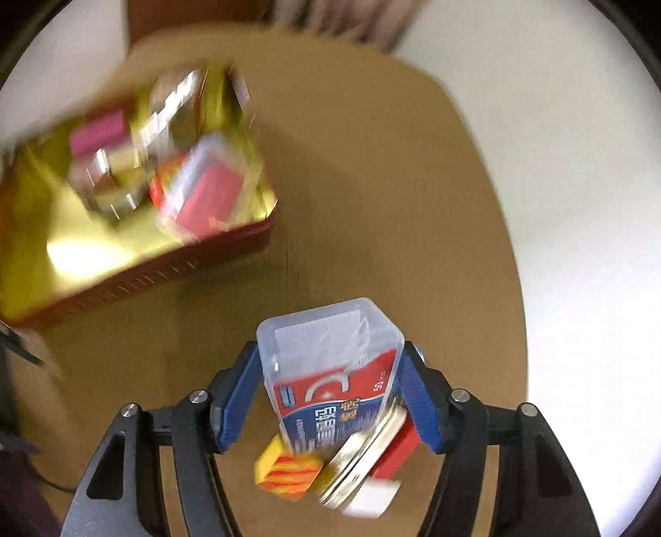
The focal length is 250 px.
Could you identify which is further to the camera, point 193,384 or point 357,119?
point 357,119

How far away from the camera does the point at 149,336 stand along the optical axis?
132mm

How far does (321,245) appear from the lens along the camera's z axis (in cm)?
17.5

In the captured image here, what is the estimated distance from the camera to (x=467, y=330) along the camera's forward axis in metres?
0.185

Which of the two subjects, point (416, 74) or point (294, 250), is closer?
point (294, 250)

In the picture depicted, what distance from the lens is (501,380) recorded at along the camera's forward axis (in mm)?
183

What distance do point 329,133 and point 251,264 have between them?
0.483 feet

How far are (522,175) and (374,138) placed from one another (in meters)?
0.285

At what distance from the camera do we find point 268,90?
0.705 feet

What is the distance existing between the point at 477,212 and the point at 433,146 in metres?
0.092

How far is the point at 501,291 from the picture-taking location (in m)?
0.207

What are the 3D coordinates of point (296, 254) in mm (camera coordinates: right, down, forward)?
(-20, -18, 169)

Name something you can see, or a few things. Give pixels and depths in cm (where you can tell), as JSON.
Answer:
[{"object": "brown table", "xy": [372, 186], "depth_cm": 20.2}, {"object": "yellow cube", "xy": [287, 469]}, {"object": "flat metal tin", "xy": [364, 459]}, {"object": "clear plastic box", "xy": [331, 351]}]

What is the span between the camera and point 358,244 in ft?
0.596

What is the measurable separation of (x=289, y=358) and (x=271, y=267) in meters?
0.084

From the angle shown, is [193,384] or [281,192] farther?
[281,192]

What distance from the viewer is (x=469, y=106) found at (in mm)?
349

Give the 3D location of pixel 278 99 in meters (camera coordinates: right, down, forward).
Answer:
(-0.049, -0.189, 0.213)
